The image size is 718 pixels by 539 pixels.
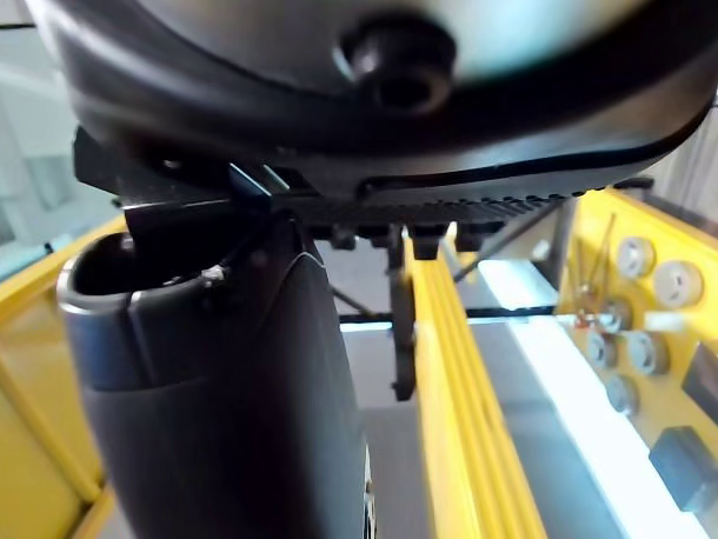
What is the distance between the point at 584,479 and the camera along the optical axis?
2.595 ft

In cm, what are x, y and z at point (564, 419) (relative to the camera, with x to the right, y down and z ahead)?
(53.5, 39.1, 91.3)

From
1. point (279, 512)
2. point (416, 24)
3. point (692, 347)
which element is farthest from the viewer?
point (692, 347)

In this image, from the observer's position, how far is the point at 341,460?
7.9cm

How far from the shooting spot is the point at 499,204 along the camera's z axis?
2.97 inches

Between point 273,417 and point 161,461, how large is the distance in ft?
0.059

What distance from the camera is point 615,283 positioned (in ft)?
2.750

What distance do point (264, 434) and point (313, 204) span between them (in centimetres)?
4.6

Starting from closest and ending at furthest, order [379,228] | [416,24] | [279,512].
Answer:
[416,24], [279,512], [379,228]

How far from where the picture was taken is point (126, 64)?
49 millimetres

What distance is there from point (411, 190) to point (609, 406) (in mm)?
990

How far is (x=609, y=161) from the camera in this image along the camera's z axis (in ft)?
0.207

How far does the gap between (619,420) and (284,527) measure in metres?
0.965

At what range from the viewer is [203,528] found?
0.061 meters

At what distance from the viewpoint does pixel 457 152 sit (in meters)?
0.057

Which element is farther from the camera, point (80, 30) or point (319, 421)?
point (319, 421)

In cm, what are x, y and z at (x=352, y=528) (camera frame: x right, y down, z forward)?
(-0.1, 6.0, 8.2)

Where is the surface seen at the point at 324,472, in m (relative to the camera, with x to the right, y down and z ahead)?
(-0.007, 0.041, 0.072)

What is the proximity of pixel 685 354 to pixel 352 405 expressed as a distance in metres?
0.823

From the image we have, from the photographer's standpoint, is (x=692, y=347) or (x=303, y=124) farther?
(x=692, y=347)

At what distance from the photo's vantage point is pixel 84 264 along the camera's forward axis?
0.202 feet

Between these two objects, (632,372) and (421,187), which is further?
(632,372)
